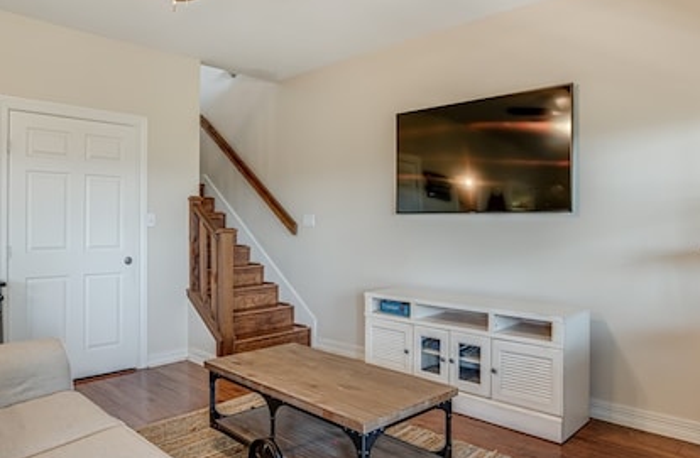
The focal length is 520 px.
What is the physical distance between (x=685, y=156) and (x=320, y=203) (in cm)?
288

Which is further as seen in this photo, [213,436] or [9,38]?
[9,38]

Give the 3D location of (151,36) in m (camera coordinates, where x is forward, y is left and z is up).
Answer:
(3.93, 1.54, 1.50)

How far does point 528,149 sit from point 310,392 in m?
2.09

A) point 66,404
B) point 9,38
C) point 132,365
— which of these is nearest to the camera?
point 66,404

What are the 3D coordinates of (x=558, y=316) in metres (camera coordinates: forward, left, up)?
(2.90, -1.16, -0.48)

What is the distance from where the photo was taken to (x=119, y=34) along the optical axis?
12.8ft

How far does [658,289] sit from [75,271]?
155 inches

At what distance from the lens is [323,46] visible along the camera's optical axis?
416 cm

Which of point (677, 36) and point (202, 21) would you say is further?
point (202, 21)

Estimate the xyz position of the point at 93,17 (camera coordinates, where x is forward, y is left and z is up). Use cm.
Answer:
(356, 180, 149)

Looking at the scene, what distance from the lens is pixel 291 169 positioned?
5.02m

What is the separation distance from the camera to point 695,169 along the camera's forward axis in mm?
2790

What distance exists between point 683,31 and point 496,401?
2350mm

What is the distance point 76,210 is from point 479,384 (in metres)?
3.13

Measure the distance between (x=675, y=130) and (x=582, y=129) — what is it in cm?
50

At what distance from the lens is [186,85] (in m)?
4.47

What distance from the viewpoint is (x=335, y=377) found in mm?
2476

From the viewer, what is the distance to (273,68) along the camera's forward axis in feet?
15.5

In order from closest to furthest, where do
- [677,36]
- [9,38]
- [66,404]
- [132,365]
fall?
[66,404] < [677,36] < [9,38] < [132,365]

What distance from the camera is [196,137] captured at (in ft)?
15.0

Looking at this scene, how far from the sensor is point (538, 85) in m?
3.37
